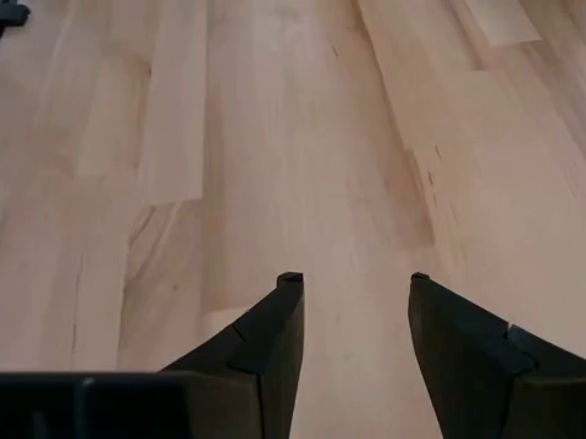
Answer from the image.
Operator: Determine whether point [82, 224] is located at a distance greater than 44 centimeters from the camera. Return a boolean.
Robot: False
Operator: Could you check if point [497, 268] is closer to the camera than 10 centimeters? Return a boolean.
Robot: False
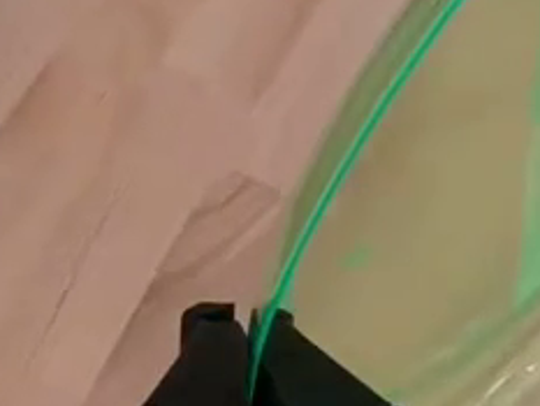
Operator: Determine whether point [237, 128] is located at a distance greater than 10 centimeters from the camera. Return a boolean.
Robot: True
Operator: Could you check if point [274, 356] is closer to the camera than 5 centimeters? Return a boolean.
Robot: False
